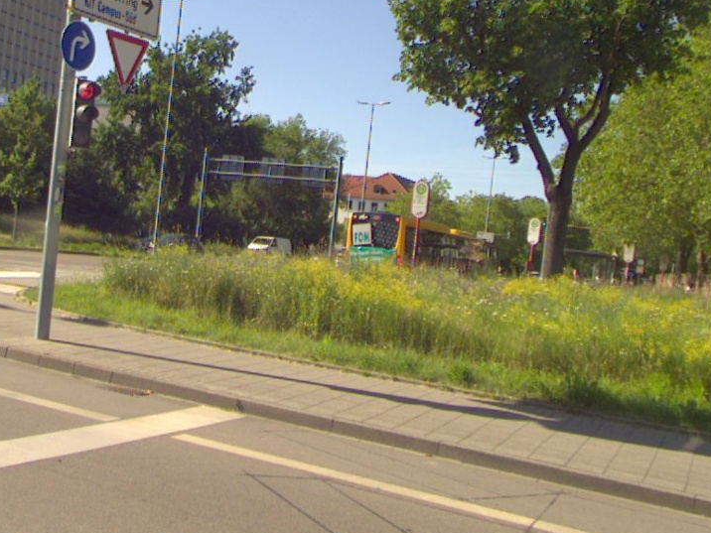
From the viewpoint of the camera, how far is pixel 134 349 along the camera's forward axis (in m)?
12.0

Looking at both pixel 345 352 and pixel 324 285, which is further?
pixel 324 285

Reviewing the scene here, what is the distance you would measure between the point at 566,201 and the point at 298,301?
15.0 meters

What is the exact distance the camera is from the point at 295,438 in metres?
8.74

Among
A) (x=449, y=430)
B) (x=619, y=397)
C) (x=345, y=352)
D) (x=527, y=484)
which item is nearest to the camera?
(x=527, y=484)

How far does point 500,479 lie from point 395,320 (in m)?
5.73

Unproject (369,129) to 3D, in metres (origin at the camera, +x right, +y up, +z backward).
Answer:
(0.87, 9.91, -75.38)

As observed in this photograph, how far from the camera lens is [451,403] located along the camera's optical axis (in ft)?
36.7

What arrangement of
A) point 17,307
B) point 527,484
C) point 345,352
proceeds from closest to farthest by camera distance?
point 527,484 < point 345,352 < point 17,307

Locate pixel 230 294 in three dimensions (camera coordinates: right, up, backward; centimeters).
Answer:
(-193, -42, -1510)

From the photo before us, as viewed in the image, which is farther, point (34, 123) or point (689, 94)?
point (34, 123)

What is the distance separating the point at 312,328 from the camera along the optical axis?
1437cm

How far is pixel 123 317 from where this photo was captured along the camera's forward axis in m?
14.1

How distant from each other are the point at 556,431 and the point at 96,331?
6212mm

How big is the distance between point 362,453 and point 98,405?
7.96ft

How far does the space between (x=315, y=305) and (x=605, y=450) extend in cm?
553

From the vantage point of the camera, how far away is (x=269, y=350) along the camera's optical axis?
42.5 feet

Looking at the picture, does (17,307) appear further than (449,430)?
Yes

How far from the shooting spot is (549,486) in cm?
845

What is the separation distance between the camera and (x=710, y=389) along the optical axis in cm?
1280

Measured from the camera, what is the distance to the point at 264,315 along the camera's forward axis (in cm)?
1472

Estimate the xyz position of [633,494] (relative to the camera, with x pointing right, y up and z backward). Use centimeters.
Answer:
(215, -176, -849)

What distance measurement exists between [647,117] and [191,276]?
40259 mm
